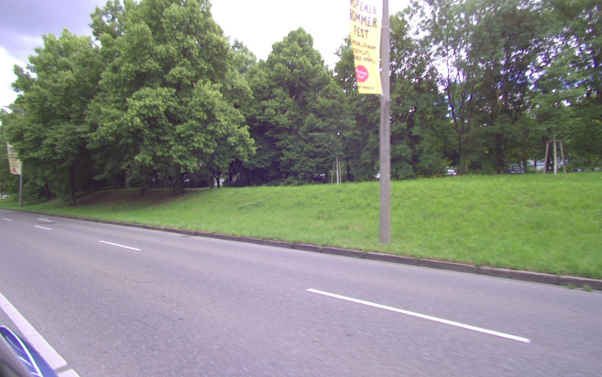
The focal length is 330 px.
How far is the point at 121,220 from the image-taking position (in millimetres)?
17960

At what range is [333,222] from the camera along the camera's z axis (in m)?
12.4

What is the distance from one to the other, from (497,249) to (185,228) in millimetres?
11006

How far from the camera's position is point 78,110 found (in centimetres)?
2572

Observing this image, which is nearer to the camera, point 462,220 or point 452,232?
point 452,232

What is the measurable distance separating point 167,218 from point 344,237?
1118cm

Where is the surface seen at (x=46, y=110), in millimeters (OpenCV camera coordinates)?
(-22800, -6730, 29305)

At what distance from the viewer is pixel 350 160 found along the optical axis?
4129cm

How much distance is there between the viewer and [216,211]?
18.1 m

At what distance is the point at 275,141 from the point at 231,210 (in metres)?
21.1

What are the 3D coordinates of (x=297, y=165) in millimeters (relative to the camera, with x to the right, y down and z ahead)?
(-427, -2412, 35862)

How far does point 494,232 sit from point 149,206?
23.1 m

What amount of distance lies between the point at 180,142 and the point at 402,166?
19704mm

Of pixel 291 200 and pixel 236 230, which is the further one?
pixel 291 200

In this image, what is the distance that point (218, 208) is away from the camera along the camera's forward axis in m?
18.8

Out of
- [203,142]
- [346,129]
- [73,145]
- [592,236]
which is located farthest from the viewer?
[346,129]

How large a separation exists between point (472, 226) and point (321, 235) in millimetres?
4231

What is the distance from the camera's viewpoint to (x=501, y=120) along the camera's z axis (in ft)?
96.4

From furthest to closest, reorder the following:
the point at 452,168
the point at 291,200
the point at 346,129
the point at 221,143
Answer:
the point at 452,168
the point at 346,129
the point at 221,143
the point at 291,200

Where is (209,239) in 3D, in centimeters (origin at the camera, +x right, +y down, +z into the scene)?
(-325, 177, 1185)

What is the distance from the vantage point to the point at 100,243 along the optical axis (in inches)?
408

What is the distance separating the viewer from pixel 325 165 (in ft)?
118
